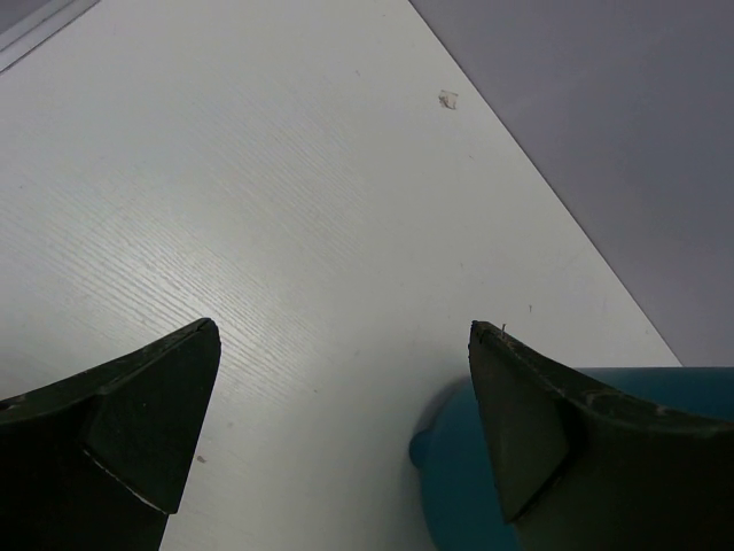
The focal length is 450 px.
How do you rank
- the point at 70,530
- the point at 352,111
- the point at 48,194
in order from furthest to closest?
the point at 352,111, the point at 48,194, the point at 70,530

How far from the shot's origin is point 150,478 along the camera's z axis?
0.102 meters

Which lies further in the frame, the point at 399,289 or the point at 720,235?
the point at 720,235

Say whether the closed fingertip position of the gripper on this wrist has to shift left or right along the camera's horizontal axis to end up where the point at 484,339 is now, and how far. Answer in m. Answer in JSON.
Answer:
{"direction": "right", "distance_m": 0.042}

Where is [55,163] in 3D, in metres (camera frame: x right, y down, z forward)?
(-0.197, -0.075, 0.289)

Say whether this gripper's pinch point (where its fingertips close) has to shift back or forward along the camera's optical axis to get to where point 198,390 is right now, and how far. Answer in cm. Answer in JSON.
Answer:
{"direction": "back", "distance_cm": 1.9}

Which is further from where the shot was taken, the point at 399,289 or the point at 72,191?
the point at 399,289

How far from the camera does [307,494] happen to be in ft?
1.184

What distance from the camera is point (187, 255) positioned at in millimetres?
329

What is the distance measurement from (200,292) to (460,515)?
0.267 m

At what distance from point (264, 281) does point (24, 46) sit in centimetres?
22.0

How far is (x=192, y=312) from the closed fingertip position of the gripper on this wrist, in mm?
212

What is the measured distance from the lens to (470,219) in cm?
50.6

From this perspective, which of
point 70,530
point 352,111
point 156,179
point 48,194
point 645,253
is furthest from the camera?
point 645,253

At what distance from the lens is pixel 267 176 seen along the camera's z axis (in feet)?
1.223

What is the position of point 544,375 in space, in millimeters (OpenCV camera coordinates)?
(39, 20, 94)

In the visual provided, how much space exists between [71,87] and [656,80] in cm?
51.3

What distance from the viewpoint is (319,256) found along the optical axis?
1.285ft

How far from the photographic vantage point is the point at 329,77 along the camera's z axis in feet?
1.374

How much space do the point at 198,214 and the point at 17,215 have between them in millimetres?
111

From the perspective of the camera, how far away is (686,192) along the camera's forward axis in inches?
20.46

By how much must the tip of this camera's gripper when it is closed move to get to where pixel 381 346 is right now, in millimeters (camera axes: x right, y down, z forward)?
(27, 44, 268)

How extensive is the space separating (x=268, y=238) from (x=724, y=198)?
50.8 cm

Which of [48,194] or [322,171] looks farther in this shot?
[322,171]

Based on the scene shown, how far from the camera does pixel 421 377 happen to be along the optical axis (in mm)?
440

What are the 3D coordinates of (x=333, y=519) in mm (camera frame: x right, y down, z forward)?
(-21, 198, 371)

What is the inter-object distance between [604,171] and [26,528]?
62.0 cm
